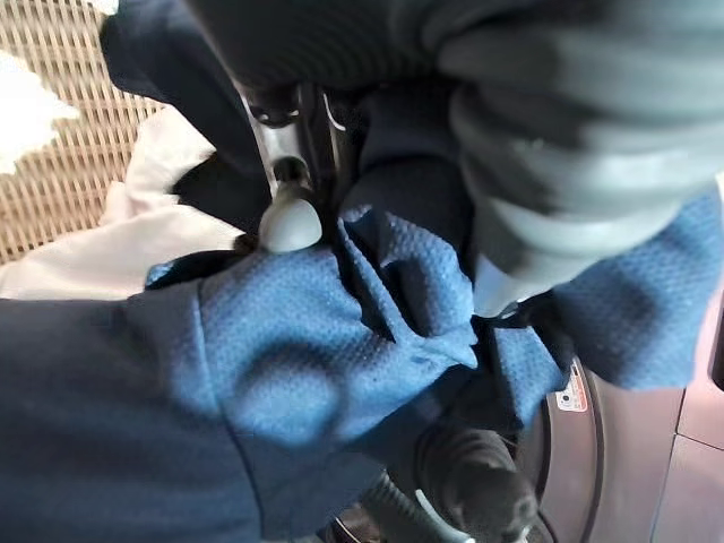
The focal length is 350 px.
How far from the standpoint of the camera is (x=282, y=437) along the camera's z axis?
8.6 cm

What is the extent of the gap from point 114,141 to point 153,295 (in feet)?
0.937

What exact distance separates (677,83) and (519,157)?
0.018m

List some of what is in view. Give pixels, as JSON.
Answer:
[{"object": "blue folds", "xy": [317, 373]}]

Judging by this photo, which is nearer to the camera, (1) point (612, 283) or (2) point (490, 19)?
(2) point (490, 19)

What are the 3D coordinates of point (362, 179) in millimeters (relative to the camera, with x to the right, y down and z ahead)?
(-2, -25, 78)

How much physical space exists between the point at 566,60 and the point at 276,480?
10.1 cm

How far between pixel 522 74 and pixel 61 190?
1.180 feet

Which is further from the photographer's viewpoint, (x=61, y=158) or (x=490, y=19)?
(x=61, y=158)

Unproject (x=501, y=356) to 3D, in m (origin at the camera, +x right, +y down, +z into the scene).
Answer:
(0.036, 0.018, 0.096)

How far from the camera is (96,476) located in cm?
7.9

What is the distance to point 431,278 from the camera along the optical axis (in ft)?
0.242

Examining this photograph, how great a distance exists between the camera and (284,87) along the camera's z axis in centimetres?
8.2

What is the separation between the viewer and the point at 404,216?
0.238 feet

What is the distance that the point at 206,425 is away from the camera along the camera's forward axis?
82mm

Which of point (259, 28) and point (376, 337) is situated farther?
point (376, 337)

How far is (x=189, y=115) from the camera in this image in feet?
0.437

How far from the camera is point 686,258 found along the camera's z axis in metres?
0.070
